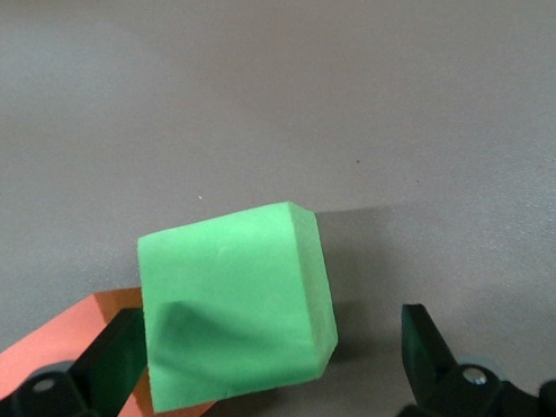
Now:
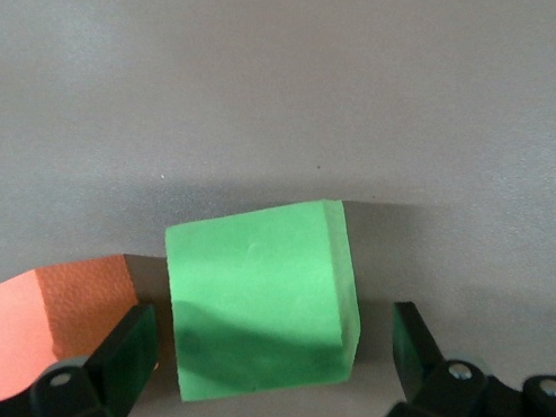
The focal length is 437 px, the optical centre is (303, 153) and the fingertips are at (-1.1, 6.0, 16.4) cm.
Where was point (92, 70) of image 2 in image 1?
[110, 104]
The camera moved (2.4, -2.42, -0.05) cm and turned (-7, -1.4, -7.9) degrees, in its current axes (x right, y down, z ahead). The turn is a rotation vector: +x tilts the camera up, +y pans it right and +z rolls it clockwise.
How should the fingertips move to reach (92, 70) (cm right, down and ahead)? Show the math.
Match in image 1: (110, 104)
Lens distortion: small
Without the rotation = (110, 104) rotated by (7, 1.4, 7.9) degrees = (130, 24)
Shift in y = 24 − 70 = -46 px
Pixels from centre = 24 − 153 = -129 px
Depth = (focal length × move down − pixels from centre × move ahead) ÷ shift = (437 × (-2.42) − (-129) × (-0.05)) ÷ (-46) = (-1057.54 − 6.45) ÷ (-46) = -1063.99 ÷ (-46) = 23.1 cm
Right of the camera = (x − centre x) × depth ÷ focal length = (92 − 303) × 23.1 ÷ 437 = -11.2 cm
Down from the camera = (y − centre y) × depth ÷ focal length = (70 − 153) × 23.1 ÷ 437 = -4.4 cm
Offset = (right, down, depth) − fingertips = (-11.2, -4.4, 23.1) − (-1.1, 6.0, 16.4) = (-10.1, -10.4, 6.7) cm
Between the fingers? no
